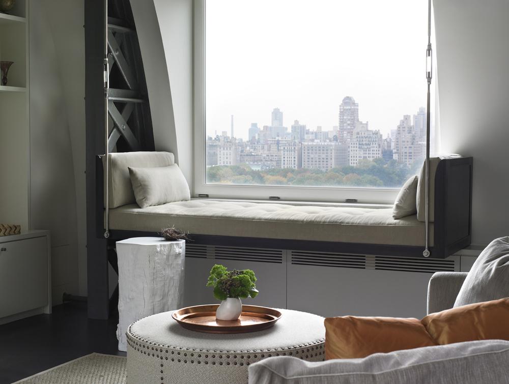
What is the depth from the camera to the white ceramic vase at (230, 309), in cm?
289.3
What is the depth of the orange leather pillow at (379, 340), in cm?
137.2
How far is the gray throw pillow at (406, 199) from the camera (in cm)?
399.9
